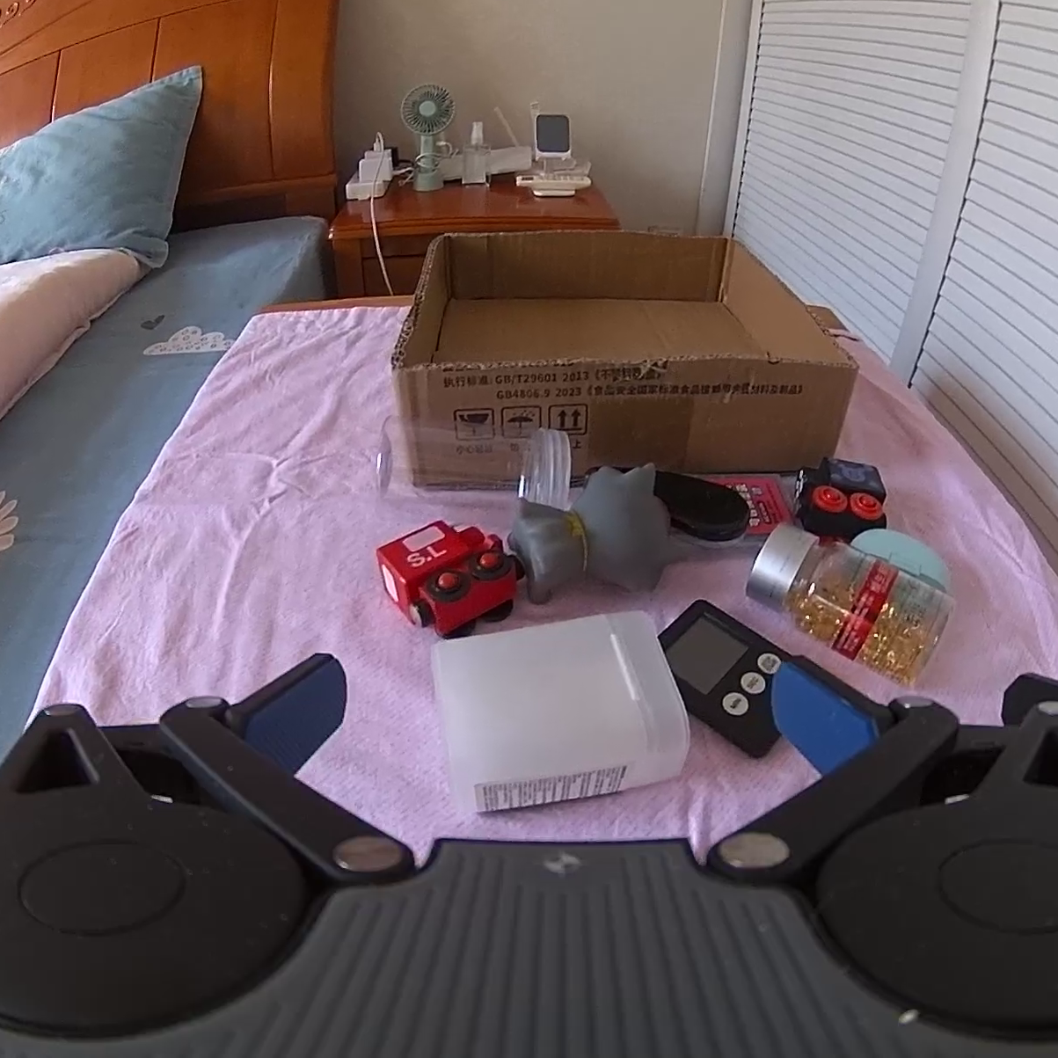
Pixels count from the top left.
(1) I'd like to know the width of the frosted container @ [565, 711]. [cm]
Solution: around 8cm
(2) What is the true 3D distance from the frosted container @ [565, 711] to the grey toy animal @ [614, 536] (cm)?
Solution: around 9cm
